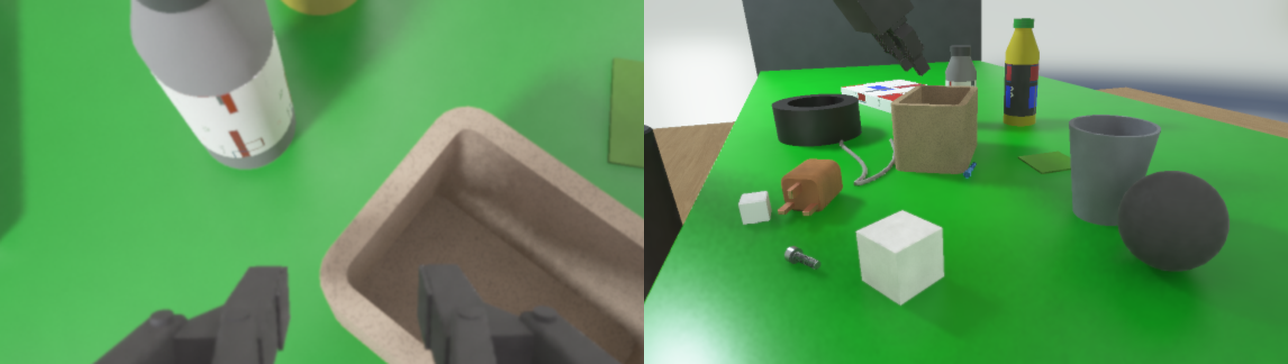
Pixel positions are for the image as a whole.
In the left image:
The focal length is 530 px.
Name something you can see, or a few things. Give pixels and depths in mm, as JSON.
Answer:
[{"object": "bin", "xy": [538, 259], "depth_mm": 218}, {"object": "bottle", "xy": [203, 29], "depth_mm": 165}]

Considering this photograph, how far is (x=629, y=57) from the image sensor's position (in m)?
0.26

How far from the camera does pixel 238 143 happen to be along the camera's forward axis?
0.23 metres

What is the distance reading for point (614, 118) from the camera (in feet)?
0.81

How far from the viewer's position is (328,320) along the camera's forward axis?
22.7 cm

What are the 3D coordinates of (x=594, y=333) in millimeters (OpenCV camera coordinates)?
(116, 65, 214)

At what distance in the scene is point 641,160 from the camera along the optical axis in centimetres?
23.9

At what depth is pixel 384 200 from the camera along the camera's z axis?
166 millimetres

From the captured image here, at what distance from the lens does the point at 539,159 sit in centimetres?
16.7

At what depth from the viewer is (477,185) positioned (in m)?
0.20

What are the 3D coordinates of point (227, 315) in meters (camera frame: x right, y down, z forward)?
(-0.018, 0.027, 0.103)
